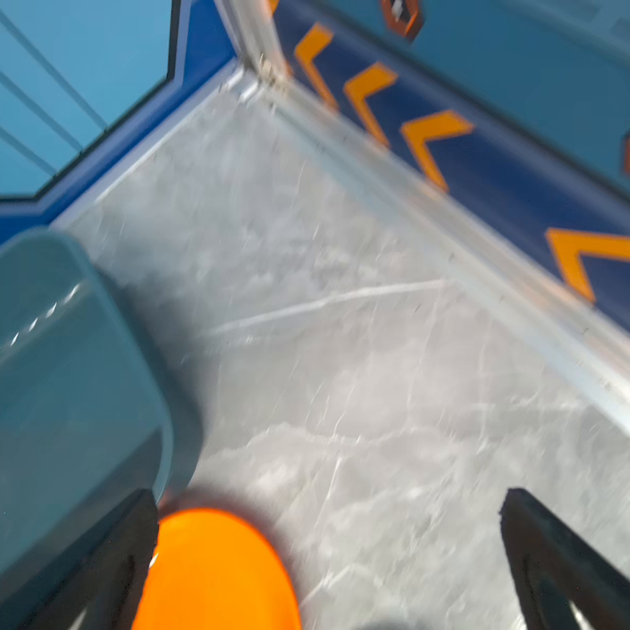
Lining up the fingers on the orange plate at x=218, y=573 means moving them 0.078 m to the left and 0.195 m down.
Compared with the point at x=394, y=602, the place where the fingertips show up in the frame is higher.
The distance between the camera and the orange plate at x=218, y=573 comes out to 0.260 m.
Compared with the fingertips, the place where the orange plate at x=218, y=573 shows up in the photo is lower.
